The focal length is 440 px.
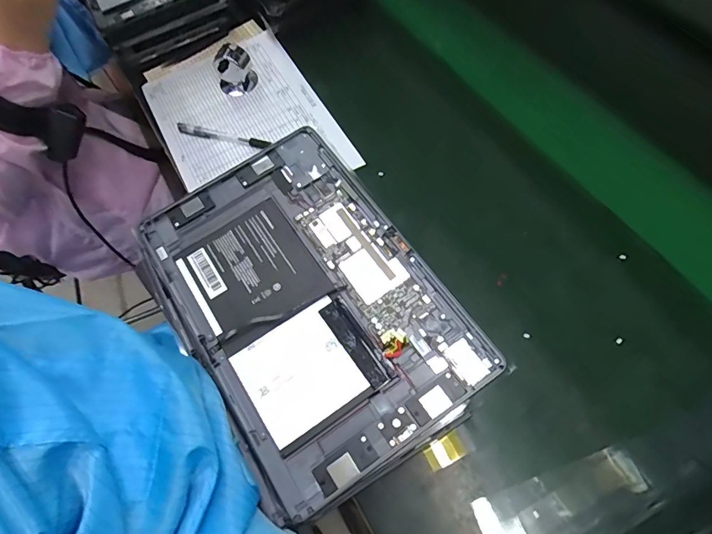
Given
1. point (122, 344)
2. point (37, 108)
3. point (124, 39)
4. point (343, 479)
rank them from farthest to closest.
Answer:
point (124, 39) > point (37, 108) > point (343, 479) > point (122, 344)

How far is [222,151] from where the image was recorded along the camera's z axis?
0.576 metres

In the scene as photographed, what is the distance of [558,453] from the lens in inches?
15.32

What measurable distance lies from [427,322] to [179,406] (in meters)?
0.166

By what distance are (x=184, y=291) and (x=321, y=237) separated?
113 millimetres

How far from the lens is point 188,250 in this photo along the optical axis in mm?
348

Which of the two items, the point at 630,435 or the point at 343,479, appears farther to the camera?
the point at 630,435

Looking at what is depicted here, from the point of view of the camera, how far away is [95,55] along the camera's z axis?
40.26 inches

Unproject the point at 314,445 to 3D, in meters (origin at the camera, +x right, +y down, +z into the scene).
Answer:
(-0.027, 0.116, 0.284)

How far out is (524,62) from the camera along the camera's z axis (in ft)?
2.151

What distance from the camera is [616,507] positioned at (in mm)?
367

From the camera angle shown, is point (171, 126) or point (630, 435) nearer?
point (630, 435)

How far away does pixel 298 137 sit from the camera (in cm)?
37.8

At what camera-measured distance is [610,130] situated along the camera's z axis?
0.663m

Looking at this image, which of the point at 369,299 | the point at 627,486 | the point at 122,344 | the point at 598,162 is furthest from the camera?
the point at 598,162

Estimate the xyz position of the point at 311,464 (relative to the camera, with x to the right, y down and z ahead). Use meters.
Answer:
(-0.028, 0.126, 0.278)

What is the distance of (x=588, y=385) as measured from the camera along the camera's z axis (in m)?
0.413

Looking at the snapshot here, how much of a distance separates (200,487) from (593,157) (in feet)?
2.292

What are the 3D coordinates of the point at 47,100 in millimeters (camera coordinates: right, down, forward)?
(-384, -207, 544)

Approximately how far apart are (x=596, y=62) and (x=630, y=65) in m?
0.047

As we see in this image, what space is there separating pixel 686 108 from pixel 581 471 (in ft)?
1.867

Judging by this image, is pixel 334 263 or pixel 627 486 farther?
pixel 627 486

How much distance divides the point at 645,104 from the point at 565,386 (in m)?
0.485
